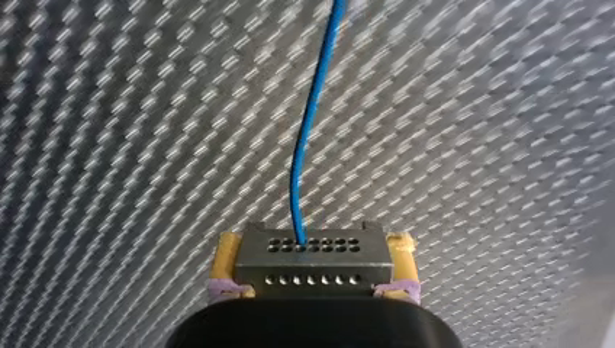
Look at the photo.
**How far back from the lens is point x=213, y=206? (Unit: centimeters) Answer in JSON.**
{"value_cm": 33.3}

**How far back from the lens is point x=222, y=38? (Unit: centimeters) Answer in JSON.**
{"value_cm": 25.4}

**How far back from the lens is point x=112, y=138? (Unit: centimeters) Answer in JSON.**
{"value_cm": 29.4}

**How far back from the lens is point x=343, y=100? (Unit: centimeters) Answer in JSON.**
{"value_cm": 27.9}

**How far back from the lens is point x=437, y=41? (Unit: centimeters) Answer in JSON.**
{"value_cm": 25.6}

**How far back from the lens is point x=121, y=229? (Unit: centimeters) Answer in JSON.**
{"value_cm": 34.7}

